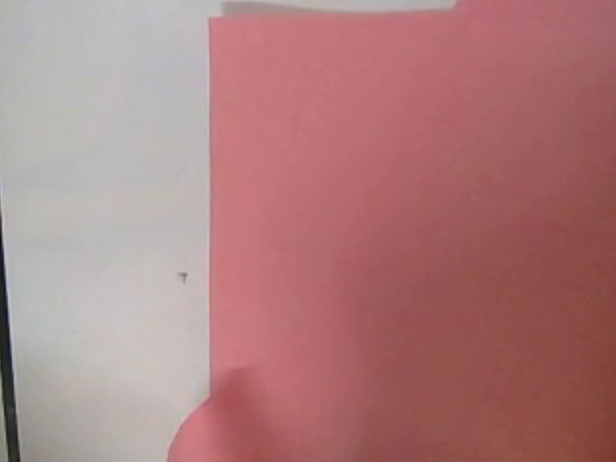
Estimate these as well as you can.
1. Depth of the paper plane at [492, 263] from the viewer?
7.7 centimeters
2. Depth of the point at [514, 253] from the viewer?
7.6 centimeters
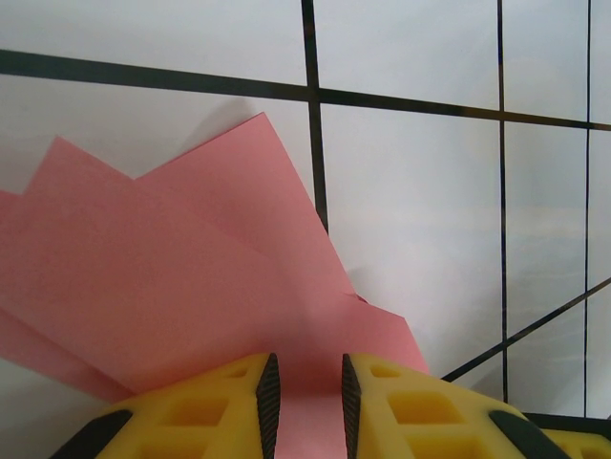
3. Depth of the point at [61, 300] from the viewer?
6.7 centimeters
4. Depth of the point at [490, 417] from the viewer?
6.1 centimeters
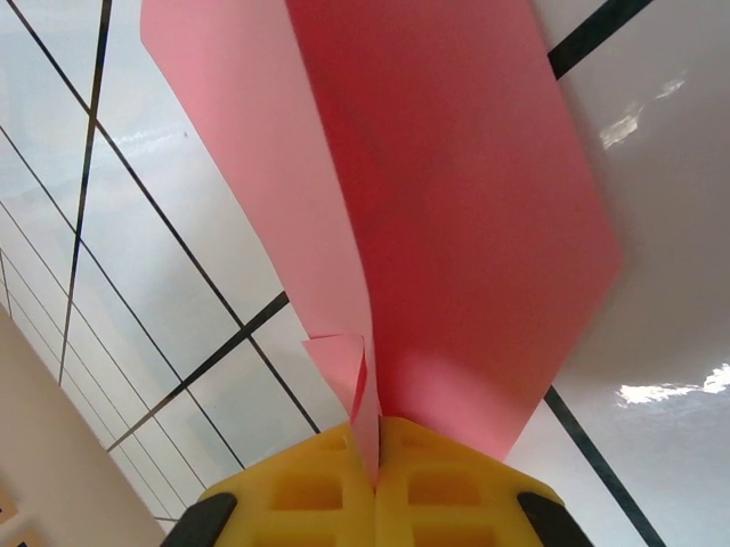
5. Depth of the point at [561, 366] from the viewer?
9.0 centimeters
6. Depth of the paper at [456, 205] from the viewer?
8.4 centimeters
